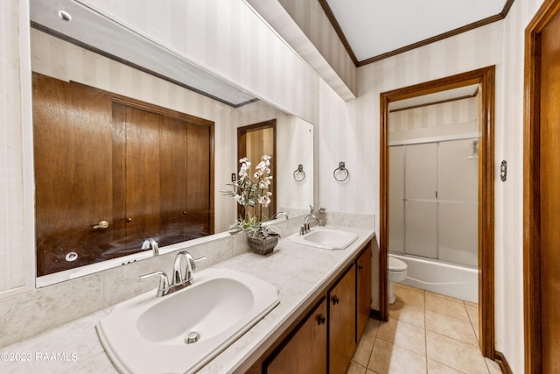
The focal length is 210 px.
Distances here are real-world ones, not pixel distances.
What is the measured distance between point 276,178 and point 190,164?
32.2 inches

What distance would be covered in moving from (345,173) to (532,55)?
1355mm

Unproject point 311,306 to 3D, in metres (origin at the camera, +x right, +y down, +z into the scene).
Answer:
(0.14, 0.53, 0.92)

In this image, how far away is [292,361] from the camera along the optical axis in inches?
30.3

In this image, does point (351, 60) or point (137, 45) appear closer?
point (137, 45)

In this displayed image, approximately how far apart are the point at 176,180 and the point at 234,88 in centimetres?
68

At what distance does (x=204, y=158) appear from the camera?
1.21 metres

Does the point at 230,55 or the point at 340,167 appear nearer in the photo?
the point at 230,55

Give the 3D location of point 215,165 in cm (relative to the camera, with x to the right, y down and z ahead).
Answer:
(-40, -13, 127)

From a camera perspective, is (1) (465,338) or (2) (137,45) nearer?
(2) (137,45)

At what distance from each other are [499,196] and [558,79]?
84cm

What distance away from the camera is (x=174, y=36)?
98 centimetres

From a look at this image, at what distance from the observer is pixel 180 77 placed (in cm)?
107

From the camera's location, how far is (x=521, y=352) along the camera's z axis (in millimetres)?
1205

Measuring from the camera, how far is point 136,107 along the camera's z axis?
3.02ft

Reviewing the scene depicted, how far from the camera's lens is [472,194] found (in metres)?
2.70

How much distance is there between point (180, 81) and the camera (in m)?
1.07

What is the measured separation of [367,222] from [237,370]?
5.82 feet

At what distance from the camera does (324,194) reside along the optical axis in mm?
2268

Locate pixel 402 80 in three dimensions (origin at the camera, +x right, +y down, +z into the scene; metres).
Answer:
(1.11, -0.97, 1.87)

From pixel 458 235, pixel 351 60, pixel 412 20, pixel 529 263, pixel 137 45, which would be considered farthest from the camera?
pixel 458 235

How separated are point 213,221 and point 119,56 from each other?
2.88 feet

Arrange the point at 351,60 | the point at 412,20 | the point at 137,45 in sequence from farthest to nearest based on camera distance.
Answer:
the point at 351,60, the point at 412,20, the point at 137,45
